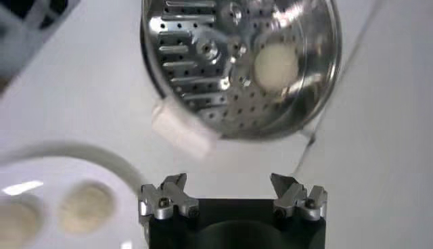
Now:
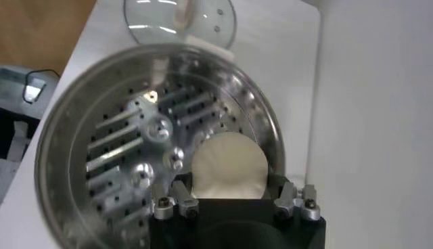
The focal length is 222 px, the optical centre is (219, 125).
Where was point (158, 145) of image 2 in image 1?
[228, 28]
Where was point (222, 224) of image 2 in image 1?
on the gripper
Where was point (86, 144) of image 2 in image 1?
out of view
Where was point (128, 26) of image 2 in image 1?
out of view
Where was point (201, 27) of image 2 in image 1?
out of view
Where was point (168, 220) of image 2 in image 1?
on the gripper
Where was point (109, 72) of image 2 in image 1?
out of view
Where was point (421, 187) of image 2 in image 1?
out of view
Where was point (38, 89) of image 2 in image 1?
out of view
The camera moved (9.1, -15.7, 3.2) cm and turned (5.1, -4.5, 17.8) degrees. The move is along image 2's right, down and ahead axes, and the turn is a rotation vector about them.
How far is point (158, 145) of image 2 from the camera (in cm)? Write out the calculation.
Same point in image 1: (228, 28)
Lens distortion: small
Corrected for the turn = (228, 28) rotated by (-5.1, 4.5, -17.8) degrees = (218, 50)
Disparity in y = 50 − 145 = -95 px
Pixels from centre = 50 − 125 = -75 px
Depth = (focal length × move down − pixels from centre × move ahead) ÷ disparity = (222 × (-15.7) − (-75) × 3.2) ÷ (-95) = (-3485.4 − (-240)) ÷ (-95) = -3245.4 ÷ (-95) = 34.2 cm
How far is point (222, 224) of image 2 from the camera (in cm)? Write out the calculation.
Same point in image 1: it moves with the camera, so can't triangulate
Depth by eye ≈ 13.7 cm
